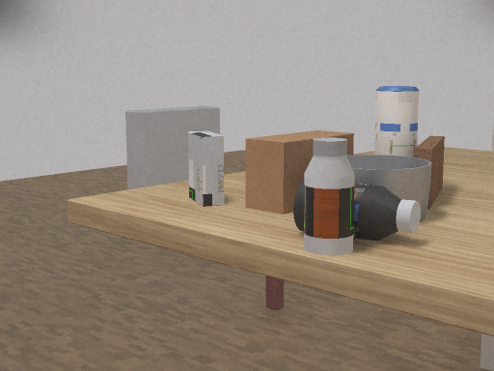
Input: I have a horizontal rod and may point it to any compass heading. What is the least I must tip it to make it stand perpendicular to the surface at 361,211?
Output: around 13 deg
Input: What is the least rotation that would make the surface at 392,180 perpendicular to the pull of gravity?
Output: around 89 deg
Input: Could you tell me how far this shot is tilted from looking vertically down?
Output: around 80 deg
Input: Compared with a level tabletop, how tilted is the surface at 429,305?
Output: around 90 deg
